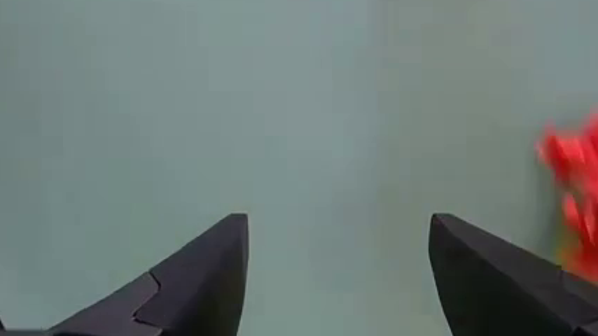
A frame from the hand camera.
> Which is farther from the spot the photo was taken from, the spot at (149, 4) or the spot at (182, 308)?
the spot at (149, 4)
> Which is farther from the spot the photo was taken from, the spot at (346, 34) or the spot at (23, 213)?
the spot at (23, 213)
> Which is farther from the spot the photo was taken from, the spot at (374, 317) or the spot at (499, 291)?
the spot at (374, 317)
> Is the spot at (588, 164) more than 500mm from where the picture was taken?
no
